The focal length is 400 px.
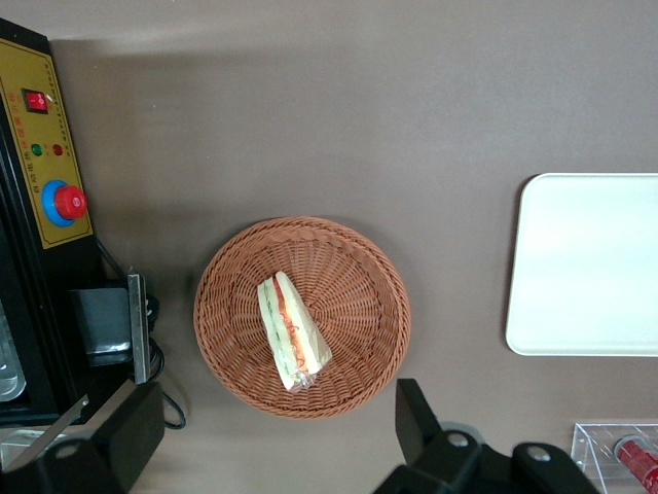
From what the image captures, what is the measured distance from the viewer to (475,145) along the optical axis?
20.92 inches

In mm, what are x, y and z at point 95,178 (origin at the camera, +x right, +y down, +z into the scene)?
(-332, -104, 557)

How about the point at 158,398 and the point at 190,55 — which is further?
the point at 190,55

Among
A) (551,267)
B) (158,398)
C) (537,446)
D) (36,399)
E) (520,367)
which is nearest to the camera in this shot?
(537,446)

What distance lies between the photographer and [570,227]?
55.0cm

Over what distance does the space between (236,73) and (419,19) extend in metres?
0.243

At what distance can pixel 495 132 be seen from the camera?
0.526m

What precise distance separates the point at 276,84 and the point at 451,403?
21.14 inches

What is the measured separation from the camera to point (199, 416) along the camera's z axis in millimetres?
645

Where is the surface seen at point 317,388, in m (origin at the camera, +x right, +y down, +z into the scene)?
(-0.022, 0.203, 0.595)

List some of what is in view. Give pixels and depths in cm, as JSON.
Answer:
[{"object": "sandwich", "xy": [291, 328], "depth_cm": 50.5}, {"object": "basket", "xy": [356, 300], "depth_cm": 57.2}]

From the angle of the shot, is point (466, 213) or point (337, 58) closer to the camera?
point (337, 58)

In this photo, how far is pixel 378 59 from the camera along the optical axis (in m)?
0.510

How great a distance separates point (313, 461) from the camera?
25.92 inches

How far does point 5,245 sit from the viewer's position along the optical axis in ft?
1.423

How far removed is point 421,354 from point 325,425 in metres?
0.195

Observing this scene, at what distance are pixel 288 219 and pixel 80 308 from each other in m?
0.294

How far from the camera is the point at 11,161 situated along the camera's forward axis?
42.4 cm
